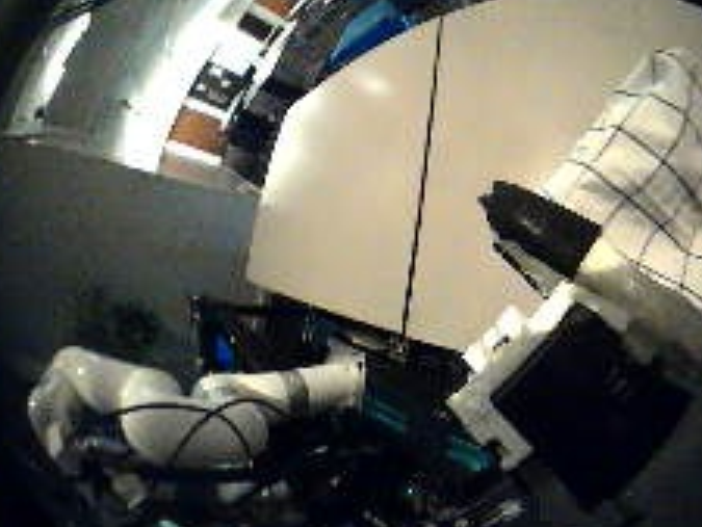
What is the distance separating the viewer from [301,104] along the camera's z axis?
0.960 meters

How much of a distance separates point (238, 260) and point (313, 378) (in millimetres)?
1916

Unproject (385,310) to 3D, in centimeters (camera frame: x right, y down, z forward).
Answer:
(5.9, 8.3, 40.9)

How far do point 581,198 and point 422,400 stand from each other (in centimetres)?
39.7

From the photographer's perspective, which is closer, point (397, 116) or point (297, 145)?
point (397, 116)

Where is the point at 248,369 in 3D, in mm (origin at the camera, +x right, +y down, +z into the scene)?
(-308, 301, 637)

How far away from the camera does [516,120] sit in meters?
0.273

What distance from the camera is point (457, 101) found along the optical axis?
36.1 cm

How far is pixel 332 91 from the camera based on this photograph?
2.476ft

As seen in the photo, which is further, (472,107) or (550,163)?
(472,107)

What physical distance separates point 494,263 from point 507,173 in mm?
138

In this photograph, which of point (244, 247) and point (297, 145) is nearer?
point (297, 145)

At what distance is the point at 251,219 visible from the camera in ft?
6.740

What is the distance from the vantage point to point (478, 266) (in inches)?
11.65

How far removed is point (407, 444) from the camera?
0.383m

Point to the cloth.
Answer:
(669,163)

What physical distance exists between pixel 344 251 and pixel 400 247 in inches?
6.09

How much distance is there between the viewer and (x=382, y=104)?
0.521m
